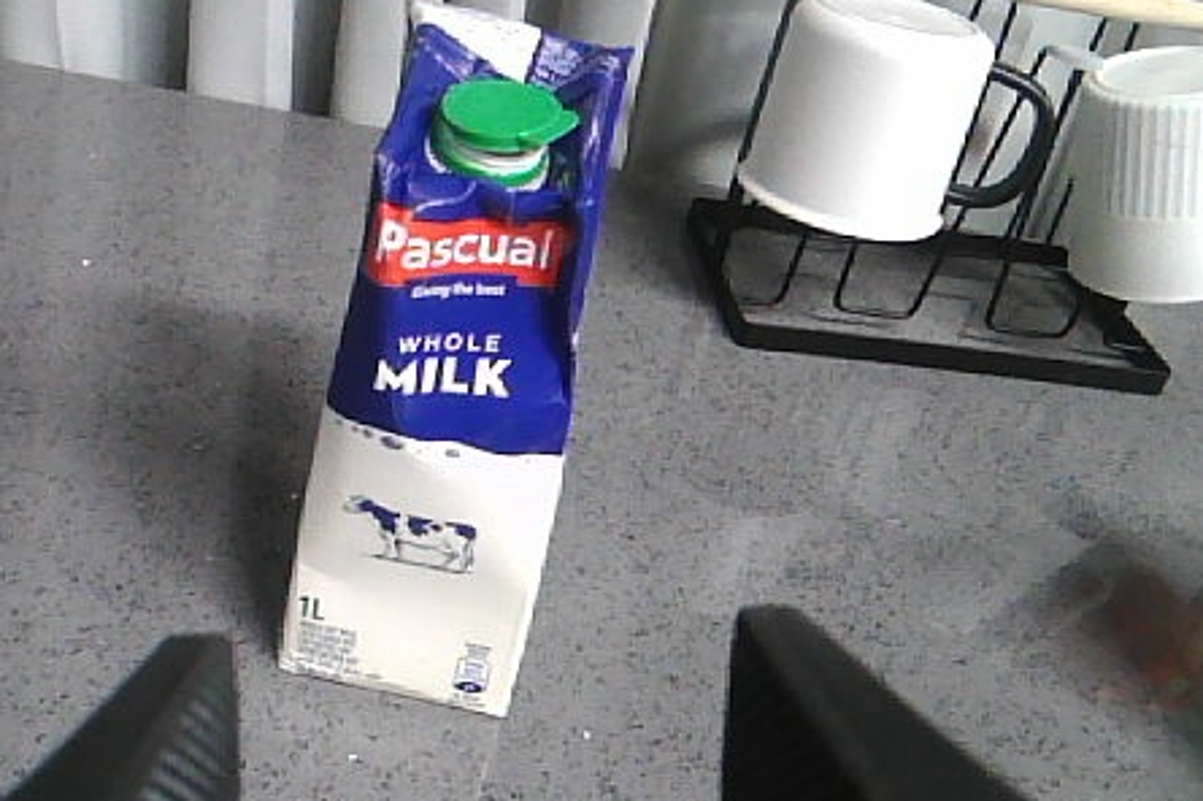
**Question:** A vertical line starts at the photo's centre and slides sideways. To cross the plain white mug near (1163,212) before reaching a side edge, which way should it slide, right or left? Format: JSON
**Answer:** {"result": "right"}

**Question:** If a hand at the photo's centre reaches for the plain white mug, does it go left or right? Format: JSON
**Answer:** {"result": "right"}

